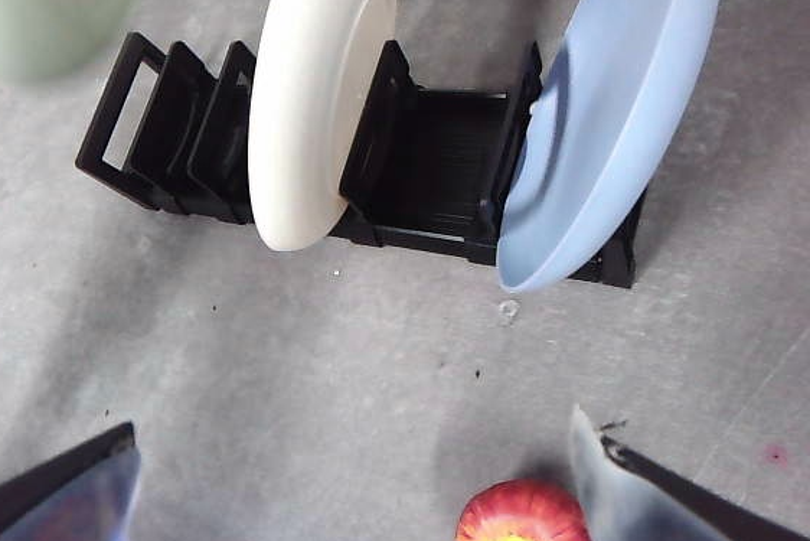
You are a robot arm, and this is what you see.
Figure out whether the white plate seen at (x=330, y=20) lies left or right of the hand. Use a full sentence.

To bring the tool in line with the white plate seen at (x=330, y=20), nudge it left.

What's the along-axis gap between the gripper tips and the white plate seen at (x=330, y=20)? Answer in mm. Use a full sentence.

Only counting the approach direction, the white plate seen at (x=330, y=20) is forward of the fingertip plane by 216 millimeters.

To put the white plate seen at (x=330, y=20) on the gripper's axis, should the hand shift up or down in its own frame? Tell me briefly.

It's up in the gripper's frame.

